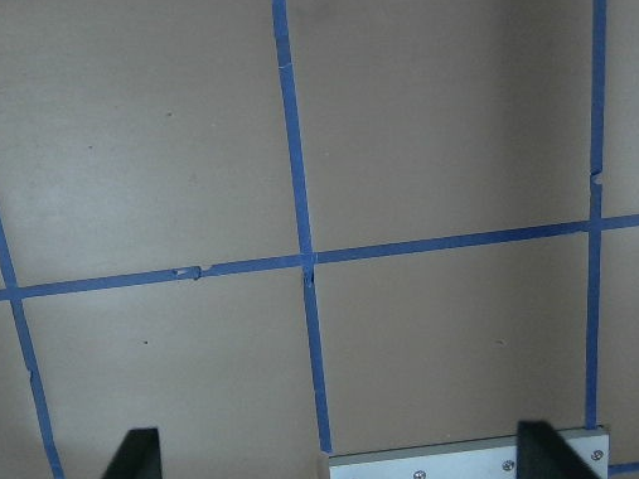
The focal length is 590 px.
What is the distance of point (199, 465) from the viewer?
0.54 m

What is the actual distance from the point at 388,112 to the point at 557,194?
0.15 metres

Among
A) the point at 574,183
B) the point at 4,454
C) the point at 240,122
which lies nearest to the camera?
the point at 240,122

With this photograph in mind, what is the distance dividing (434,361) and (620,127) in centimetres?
24.3

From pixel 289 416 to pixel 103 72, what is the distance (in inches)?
12.94

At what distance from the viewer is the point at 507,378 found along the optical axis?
52.9cm

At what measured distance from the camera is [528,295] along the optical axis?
1.664 feet

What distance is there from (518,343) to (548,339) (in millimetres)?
26

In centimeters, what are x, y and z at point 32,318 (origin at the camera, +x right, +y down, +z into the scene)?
(-24.3, 6.7, 48.6)

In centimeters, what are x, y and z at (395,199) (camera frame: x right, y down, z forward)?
(6.1, -3.2, 47.7)

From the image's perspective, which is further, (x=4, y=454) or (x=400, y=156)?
(x=4, y=454)

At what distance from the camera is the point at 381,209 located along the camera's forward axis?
1.569 ft

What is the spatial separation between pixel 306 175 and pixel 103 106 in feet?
0.54

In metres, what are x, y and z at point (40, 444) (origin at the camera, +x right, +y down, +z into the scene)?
(-0.251, 0.185, 0.520)

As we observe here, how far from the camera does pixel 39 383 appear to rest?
50.3 centimetres

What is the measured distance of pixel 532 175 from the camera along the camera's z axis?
47.8 cm

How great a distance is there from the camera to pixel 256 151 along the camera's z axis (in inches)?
18.04

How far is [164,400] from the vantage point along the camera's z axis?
51.5cm

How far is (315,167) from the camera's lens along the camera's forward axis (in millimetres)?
465

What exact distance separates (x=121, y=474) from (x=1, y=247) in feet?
1.35

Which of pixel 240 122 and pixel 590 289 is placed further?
pixel 590 289

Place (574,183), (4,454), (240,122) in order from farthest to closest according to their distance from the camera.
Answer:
(4,454), (574,183), (240,122)

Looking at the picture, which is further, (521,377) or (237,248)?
(521,377)
